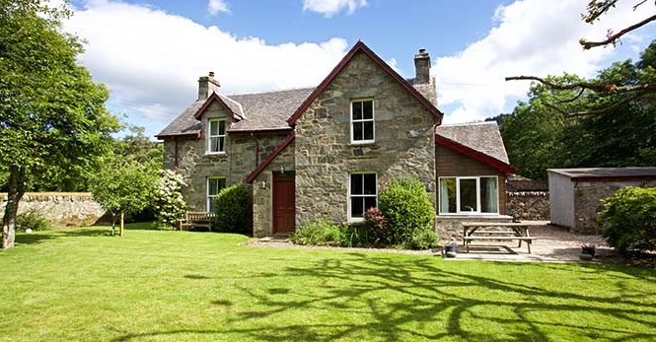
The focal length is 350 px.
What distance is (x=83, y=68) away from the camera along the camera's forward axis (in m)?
12.1

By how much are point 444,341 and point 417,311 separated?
1.03 m

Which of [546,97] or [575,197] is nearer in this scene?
[575,197]

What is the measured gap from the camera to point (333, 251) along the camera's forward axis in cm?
1122

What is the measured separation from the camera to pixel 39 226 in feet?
56.0

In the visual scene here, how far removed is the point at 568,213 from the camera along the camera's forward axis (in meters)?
17.2

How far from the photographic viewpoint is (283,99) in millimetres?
20290

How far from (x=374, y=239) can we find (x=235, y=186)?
831cm

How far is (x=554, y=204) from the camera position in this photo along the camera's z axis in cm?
1962

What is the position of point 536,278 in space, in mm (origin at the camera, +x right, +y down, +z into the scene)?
(4382, 2257, 7307)

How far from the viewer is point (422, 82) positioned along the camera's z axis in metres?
16.7

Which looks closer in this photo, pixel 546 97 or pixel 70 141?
pixel 70 141

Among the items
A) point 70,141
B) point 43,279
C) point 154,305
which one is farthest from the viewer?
point 70,141

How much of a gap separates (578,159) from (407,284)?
27725mm

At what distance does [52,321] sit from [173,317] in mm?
1642

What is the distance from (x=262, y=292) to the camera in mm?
6431

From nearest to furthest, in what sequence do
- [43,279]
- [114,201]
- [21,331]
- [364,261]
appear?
[21,331]
[43,279]
[364,261]
[114,201]

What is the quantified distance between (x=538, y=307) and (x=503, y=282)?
1.52 metres

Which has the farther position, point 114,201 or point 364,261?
point 114,201

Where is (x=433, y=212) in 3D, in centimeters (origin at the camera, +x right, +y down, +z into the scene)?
(374, 145, 1234)

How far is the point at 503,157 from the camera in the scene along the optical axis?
1511cm

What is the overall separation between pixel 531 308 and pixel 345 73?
1051 cm

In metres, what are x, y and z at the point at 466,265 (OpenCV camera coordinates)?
(3.44, 2.35, 8.68)
